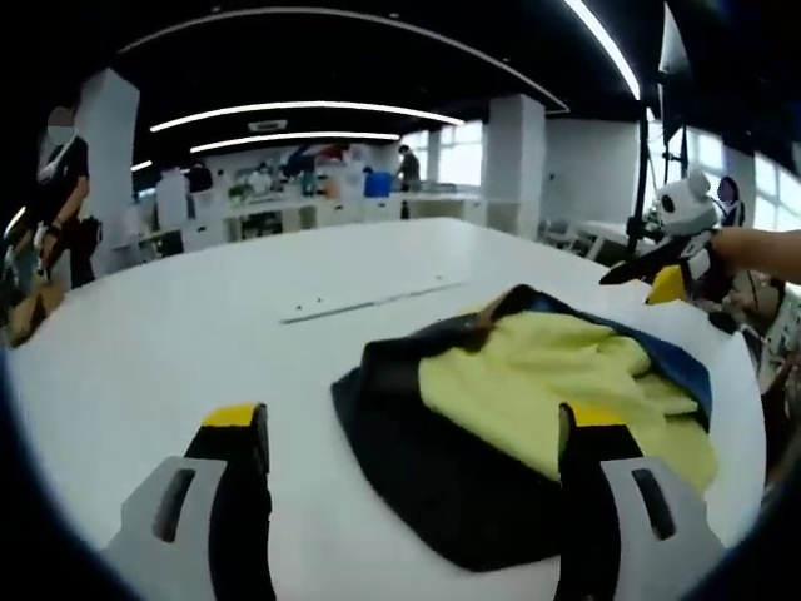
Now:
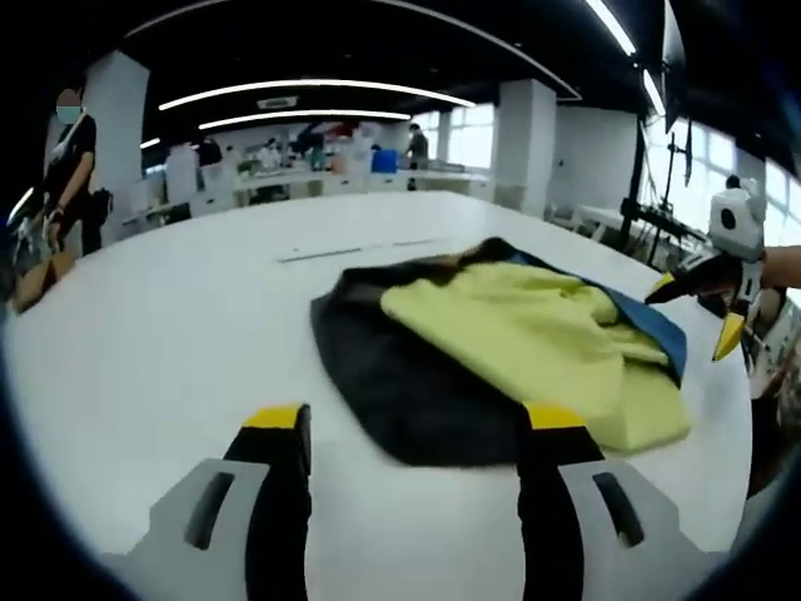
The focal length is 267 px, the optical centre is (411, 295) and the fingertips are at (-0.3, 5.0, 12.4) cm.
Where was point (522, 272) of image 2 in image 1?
[553, 324]
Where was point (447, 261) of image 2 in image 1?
[479, 322]
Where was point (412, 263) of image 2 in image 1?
[443, 330]
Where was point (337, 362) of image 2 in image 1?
[374, 465]
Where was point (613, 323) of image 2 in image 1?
[644, 374]
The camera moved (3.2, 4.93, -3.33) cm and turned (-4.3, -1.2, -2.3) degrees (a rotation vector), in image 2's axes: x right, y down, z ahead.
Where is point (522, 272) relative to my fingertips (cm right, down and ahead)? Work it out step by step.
Same point in image 1: (553, 324)
Lens distortion: too large to triangulate
Depth: about 32.0 cm
Right of the camera: about 14.2 cm
Down from the camera: about -2.9 cm
Offset = (right, down, depth) - fingertips = (14.2, -2.9, 32.0) - (-0.3, 5.0, 12.4) = (14.5, -7.9, 19.6) cm
Between the fingers? no
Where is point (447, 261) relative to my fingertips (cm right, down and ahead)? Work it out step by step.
Same point in image 1: (479, 322)
Lens distortion: small
Without the rotation = (479, 322) rotated by (4.3, 1.2, 2.3) degrees = (484, 305)
Shift in y = 305 - 261 = 44 px
Pixels from centre = 305 - 295 = 10 px
Depth = (focal length * move down - pixels from centre * move ahead) / shift = (267 * 4.93 - 10 * (-3.33)) / 44 = (1316.31 - (-33.3)) / 44 = 1349.61 / 44 = 30.7 cm
Right of the camera = (x - centre x) * depth / focal length = (447 - 411) * 30.7 / 267 = 4.1 cm
Down from the camera = (y - centre y) * depth / focal length = (261 - 295) * 30.7 / 267 = -3.9 cm
Offset = (right, down, depth) - fingertips = (4.1, -3.9, 30.7) - (-0.3, 5.0, 12.4) = (4.4, -8.9, 18.3) cm
Between the fingers? no
